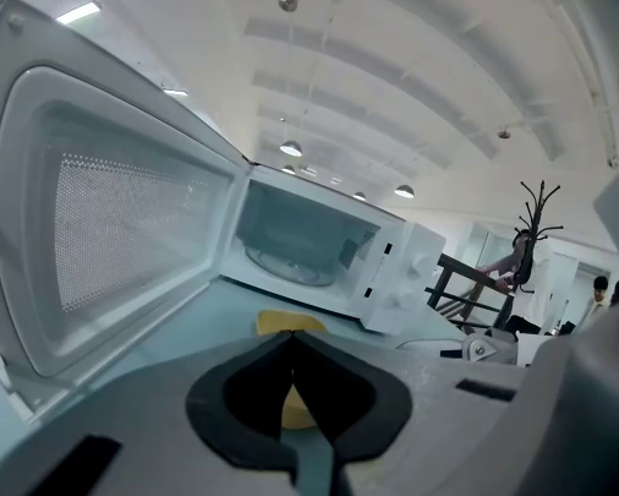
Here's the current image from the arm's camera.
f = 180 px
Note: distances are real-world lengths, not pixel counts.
Can you measure the spot at <129, 199> to the spot at <246, 299>? roughly 277 mm
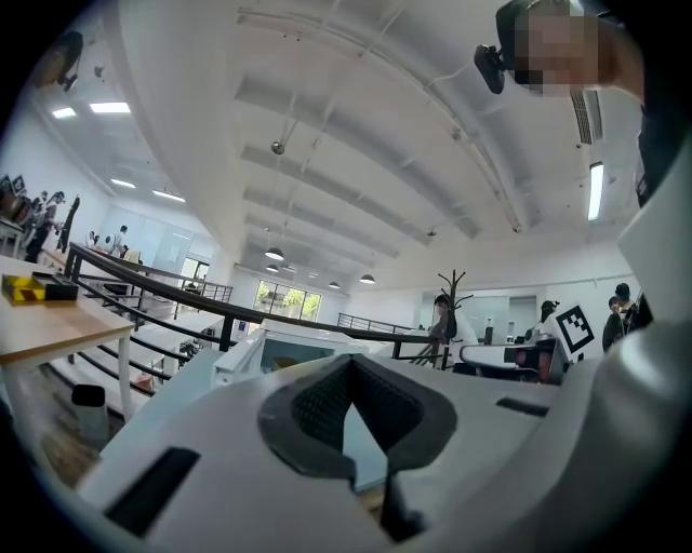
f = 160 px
Can you measure the spot at <381, 180> to the spot at <245, 180>? roughly 3327 mm
